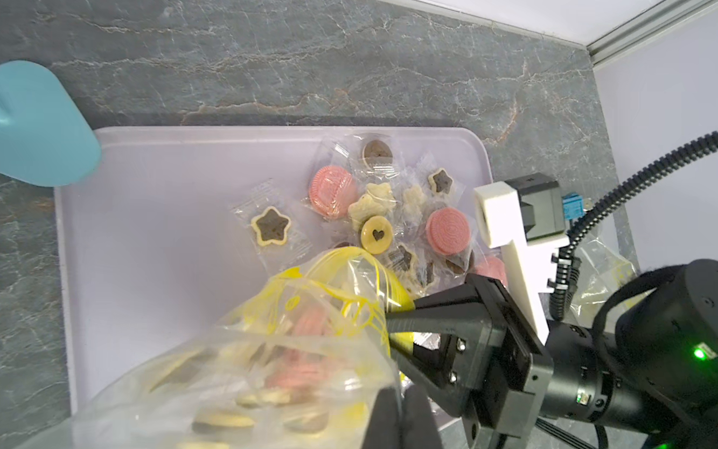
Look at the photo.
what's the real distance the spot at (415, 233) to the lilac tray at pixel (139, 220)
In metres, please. 0.225
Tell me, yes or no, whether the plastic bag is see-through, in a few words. Yes, it is see-through.
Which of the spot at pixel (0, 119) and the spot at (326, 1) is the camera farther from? spot at (326, 1)
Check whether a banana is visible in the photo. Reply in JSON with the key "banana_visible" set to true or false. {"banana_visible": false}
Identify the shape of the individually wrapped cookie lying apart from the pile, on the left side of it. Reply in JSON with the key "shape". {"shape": "star"}
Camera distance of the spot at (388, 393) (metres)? 0.093
